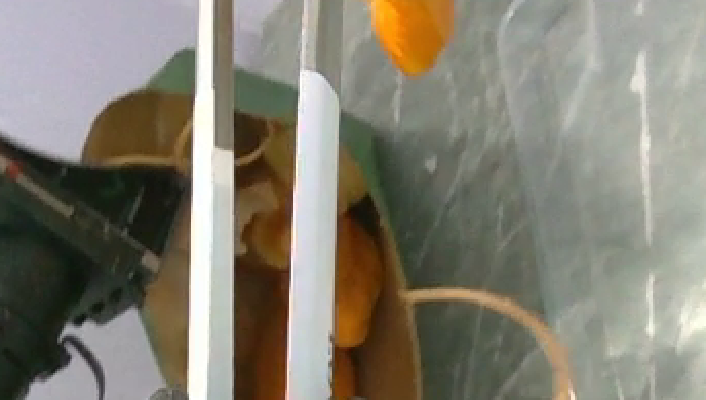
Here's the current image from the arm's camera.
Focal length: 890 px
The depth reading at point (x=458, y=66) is 601 millimeters.
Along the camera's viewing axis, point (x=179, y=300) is 439 millimeters out.
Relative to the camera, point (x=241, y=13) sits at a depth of 969 millimeters.
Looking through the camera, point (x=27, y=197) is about 378 millimeters away.
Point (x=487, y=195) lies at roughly 542 millimeters from the camera.
